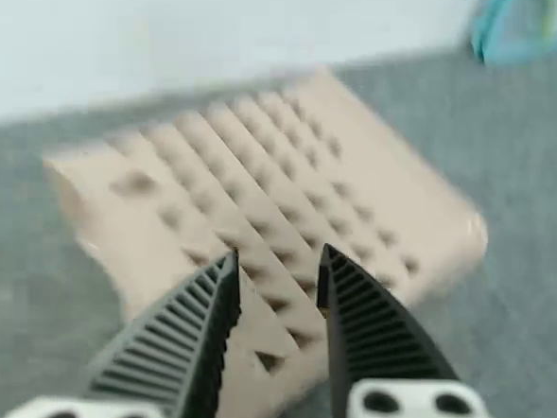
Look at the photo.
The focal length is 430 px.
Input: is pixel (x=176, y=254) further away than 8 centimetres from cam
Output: yes
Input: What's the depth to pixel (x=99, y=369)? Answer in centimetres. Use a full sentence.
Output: In camera coordinates, pixel (x=99, y=369) has a depth of 8.5 centimetres.
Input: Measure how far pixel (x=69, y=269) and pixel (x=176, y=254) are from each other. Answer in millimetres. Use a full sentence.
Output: Pixel (x=69, y=269) and pixel (x=176, y=254) are 76 millimetres apart.
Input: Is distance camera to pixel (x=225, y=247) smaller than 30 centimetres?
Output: yes
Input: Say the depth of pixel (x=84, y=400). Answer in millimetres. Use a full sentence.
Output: Pixel (x=84, y=400) sits 76 millimetres from the camera.
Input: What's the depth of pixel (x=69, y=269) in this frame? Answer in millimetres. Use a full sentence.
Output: Looking through the camera, pixel (x=69, y=269) is about 233 millimetres away.
